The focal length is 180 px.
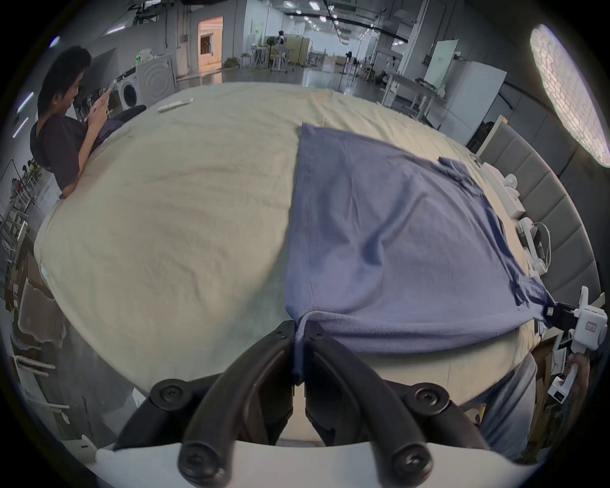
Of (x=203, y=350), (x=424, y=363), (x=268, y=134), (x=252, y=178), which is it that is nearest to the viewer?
(x=203, y=350)

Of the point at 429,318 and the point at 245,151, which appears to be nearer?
the point at 429,318

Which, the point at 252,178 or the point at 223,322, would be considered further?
the point at 252,178

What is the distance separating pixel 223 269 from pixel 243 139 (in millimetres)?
279

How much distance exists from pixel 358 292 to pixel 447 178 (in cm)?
46.8

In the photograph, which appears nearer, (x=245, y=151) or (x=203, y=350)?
(x=203, y=350)

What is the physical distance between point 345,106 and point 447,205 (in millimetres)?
519

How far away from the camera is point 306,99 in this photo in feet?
1.741

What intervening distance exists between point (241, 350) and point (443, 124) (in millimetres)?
4054

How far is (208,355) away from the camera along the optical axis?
135mm

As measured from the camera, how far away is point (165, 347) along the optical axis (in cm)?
12.8

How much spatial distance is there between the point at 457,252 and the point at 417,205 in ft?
0.382

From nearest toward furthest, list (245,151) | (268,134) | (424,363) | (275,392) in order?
(275,392)
(424,363)
(245,151)
(268,134)

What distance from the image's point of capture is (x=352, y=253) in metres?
0.214

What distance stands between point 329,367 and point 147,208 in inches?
12.12

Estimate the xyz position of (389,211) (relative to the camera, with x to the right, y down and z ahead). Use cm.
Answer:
(13.4, -5.4, 26.4)

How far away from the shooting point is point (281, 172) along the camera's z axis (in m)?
0.273

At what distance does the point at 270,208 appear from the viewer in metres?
0.232

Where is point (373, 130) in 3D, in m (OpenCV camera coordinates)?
(0.205, -0.345, 0.447)

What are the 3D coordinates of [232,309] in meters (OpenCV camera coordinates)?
(-0.072, 0.064, 0.163)

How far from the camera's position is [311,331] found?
0.088 metres

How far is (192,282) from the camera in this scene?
16.9 centimetres

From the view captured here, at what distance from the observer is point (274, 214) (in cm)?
22.8
